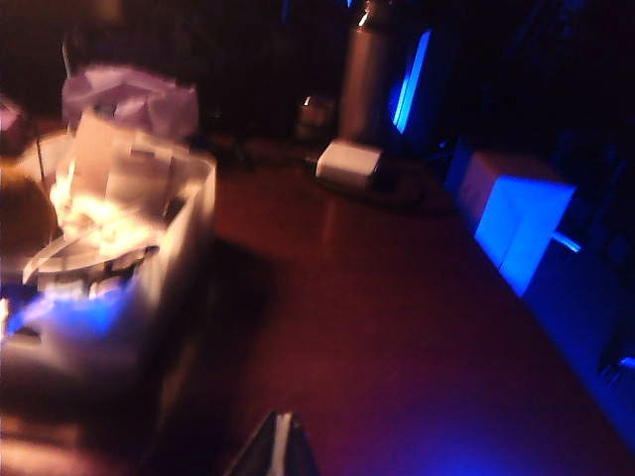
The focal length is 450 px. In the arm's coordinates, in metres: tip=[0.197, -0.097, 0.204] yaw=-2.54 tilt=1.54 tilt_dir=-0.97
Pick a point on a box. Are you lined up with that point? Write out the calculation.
Box: pixel (149, 258)
Where the gripper would land if lowered straight down: below the image
Offset right in the image: about -0.099 m
Offset up in the image: about 0.181 m
Image right, in the arm's axes = (cos(yaw), sin(yaw)) = (cos(-2.54), sin(-2.54)) = (-0.824, -0.566)
Image up, in the arm's axes = (-sin(yaw), cos(yaw)) = (0.566, -0.824)
Move = offset right * image right + offset up * image up = -0.099 * (-0.824, -0.566) + 0.181 * (0.566, -0.824) = (0.184, -0.093) m
New position = tip + move = (0.197, -0.097) + (0.184, -0.093) = (0.381, -0.190) m
Length of the move = sqrt(0.184^2 + (-0.093)^2) = 0.206 m
Lined up (within 0.02 m)? 0.206 >= 0.02, so no
